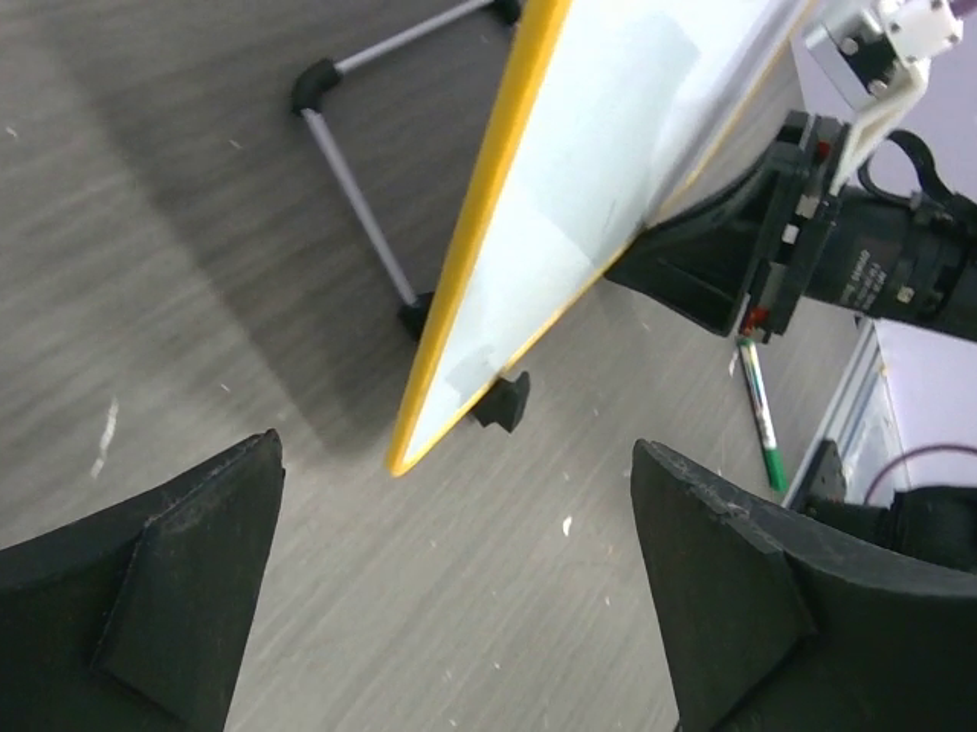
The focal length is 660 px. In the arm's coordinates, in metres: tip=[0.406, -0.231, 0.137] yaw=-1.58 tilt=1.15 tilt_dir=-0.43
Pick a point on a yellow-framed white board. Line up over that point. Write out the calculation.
Yellow-framed white board: pixel (634, 72)
Going straight down, the gripper lands at: (235, 447)
Gap right in the picture ~ 0.035 m
Gap up in the picture ~ 0.092 m
Picture right, in the arm's axes = (cos(yaw), sin(yaw)) = (cos(-1.58), sin(-1.58)) = (-0.009, -1.000)
Picture up, in the arm's axes = (-sin(yaw), cos(yaw)) = (1.000, -0.009)
Move = gap right * picture right + gap up * picture up = 0.035 * (-0.009, -1.000) + 0.092 * (1.000, -0.009) = (0.092, -0.036) m
Target = tip + move = (0.406, -0.231) + (0.092, -0.036) = (0.498, -0.267) m
Distance to move = sqrt(0.092**2 + (-0.036)**2) = 0.099 m
Lined up to begin with (within 0.02 m)? 0.099 >= 0.02, so no
